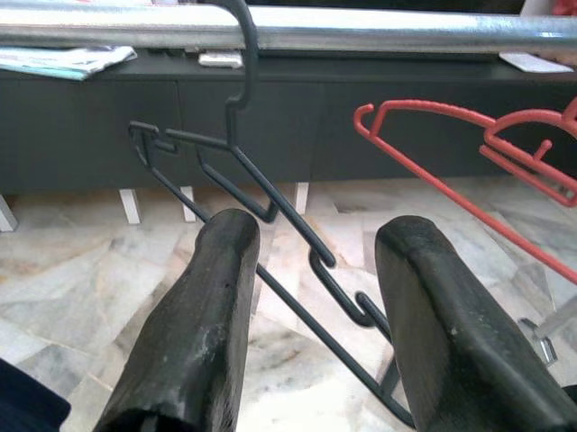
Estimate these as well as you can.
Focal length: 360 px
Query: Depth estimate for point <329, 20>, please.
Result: 0.181 m, roughly.
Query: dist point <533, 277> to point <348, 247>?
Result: Looks like 0.608 m.
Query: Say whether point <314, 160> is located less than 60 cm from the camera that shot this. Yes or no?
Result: No
